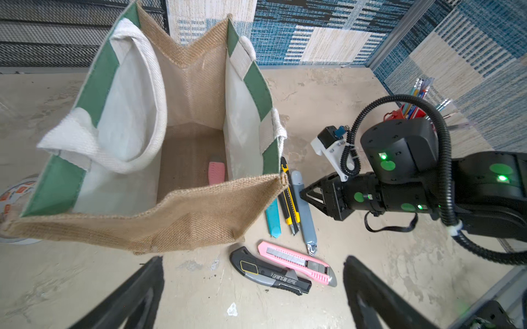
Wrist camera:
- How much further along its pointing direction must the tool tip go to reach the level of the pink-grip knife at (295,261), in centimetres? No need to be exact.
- 17 centimetres
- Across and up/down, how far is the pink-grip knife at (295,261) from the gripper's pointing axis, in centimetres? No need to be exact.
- right 8 centimetres / down 23 centimetres
